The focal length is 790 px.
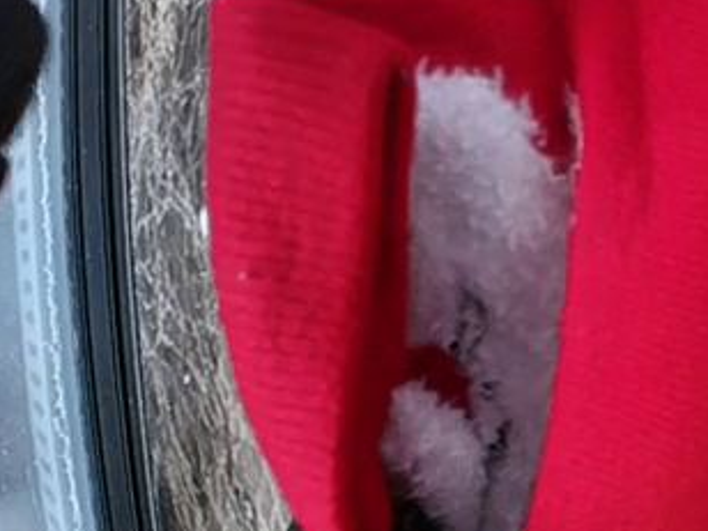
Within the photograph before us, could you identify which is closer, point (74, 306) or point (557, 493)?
point (557, 493)

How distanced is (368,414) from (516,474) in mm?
16

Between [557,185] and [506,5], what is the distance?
16 mm

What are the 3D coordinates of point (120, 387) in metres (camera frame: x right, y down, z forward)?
(-0.060, 0.031, 0.195)

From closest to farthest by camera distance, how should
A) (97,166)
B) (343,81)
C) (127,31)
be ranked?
(343,81) < (127,31) < (97,166)

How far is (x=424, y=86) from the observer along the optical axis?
2.67 inches

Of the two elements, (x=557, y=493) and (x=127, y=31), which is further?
(x=127, y=31)

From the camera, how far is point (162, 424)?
0.556 ft

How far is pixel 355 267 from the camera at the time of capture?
62mm

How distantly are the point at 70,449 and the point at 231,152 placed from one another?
0.632 ft

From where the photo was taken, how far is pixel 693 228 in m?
0.052

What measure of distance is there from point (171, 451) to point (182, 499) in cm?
1.1

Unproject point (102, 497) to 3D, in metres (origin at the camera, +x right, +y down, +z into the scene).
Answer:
(-0.076, 0.069, 0.221)

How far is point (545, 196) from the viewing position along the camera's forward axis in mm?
65

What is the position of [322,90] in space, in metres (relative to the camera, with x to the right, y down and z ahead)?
(-0.002, -0.013, 0.059)

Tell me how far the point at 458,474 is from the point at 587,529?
16mm

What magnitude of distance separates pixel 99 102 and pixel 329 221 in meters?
0.149

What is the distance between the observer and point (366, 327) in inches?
2.55

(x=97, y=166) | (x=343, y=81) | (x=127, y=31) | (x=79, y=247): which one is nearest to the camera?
(x=343, y=81)

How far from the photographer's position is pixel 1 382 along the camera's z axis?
1.113ft

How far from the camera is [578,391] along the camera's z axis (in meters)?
0.062

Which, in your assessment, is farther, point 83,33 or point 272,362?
point 83,33

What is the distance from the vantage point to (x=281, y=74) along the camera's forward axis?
0.061 m
